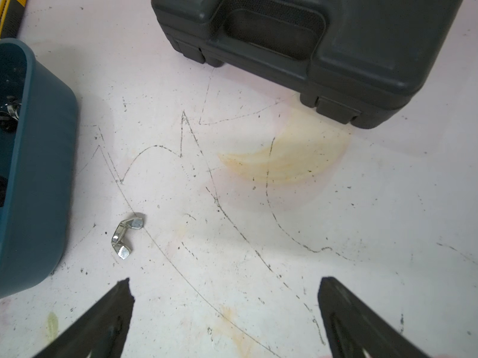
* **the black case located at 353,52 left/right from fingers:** right: 0.084 meters
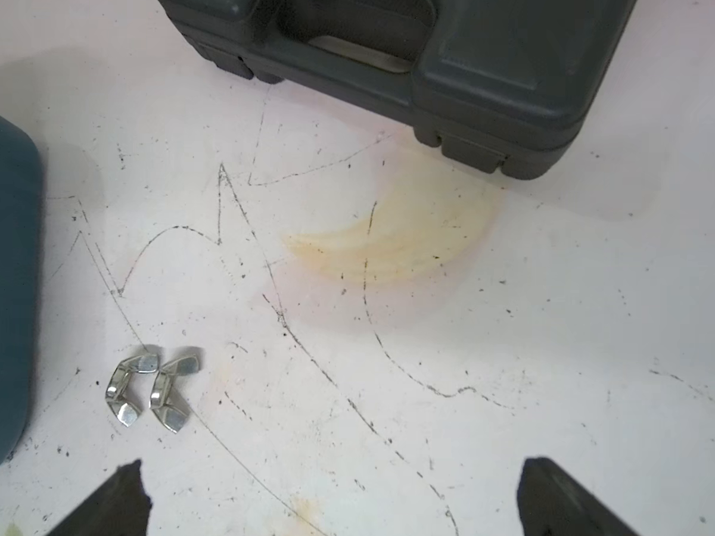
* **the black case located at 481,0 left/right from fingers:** right: 0.061 meters
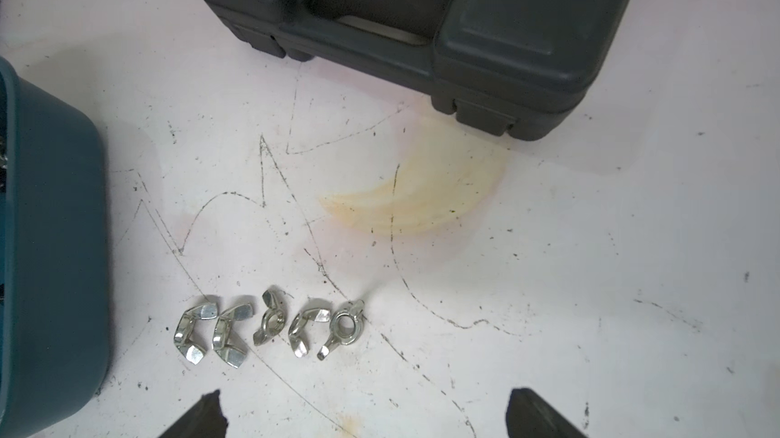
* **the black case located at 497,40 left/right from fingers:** right: 0.056 meters
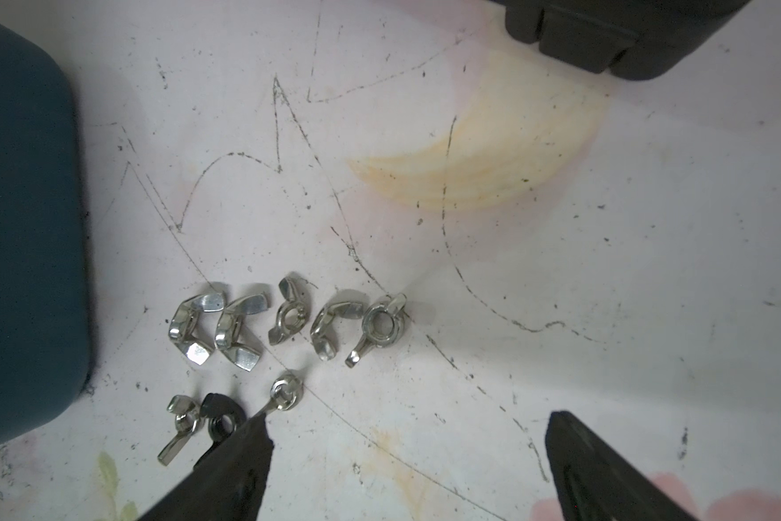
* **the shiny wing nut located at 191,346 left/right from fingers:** left: 0.119 meters
